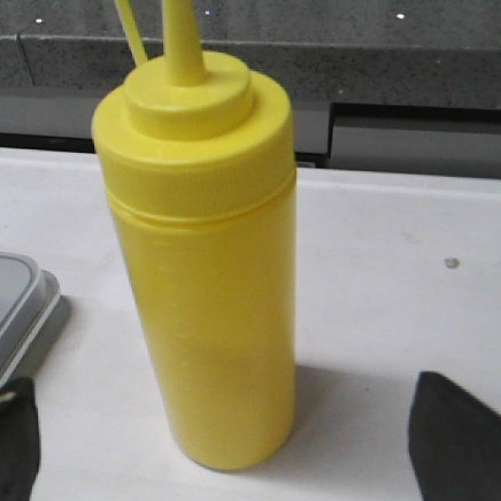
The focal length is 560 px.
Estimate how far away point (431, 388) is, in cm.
10.6
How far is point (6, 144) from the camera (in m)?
0.495
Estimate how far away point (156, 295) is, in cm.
18.7
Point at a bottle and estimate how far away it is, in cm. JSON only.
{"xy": [194, 132], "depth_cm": 15.4}
